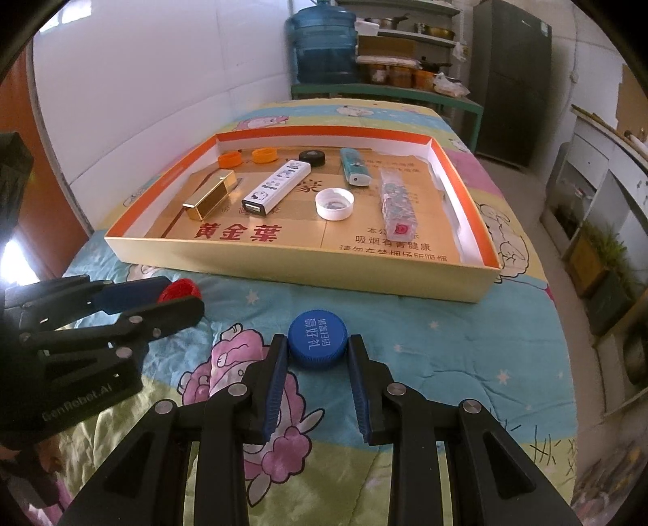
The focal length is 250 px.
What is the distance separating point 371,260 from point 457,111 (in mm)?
2370

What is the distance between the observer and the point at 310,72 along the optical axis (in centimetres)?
78.9

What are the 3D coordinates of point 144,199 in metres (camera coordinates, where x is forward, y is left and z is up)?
(0.198, 0.178, 0.079)

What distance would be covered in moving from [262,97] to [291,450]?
84.2 centimetres

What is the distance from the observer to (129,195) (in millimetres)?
280

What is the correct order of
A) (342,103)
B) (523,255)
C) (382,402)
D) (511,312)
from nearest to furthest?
(382,402)
(511,312)
(523,255)
(342,103)

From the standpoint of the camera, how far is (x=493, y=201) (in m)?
0.219

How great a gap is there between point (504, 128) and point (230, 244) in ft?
7.208

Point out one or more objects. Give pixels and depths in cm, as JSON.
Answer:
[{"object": "blue cap", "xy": [318, 338], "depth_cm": 11.7}]

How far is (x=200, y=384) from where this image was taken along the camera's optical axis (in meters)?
0.116

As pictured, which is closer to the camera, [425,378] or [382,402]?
[382,402]

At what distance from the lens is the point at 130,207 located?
18.1 cm

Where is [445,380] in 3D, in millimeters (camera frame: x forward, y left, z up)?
(112, -66, -54)

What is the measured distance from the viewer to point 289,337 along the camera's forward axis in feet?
0.386

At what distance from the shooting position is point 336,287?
0.150m

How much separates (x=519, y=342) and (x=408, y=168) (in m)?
0.215

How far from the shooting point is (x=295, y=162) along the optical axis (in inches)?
9.13

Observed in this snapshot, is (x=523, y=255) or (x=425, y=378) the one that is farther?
(x=523, y=255)
